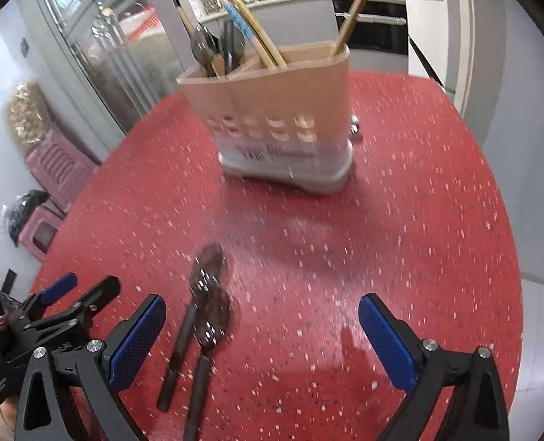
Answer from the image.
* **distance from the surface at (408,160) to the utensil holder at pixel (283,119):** 6.4 inches.
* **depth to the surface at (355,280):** 6.8 inches.
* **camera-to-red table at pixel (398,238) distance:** 7.2 inches.
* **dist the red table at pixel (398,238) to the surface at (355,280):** 2.3 inches.
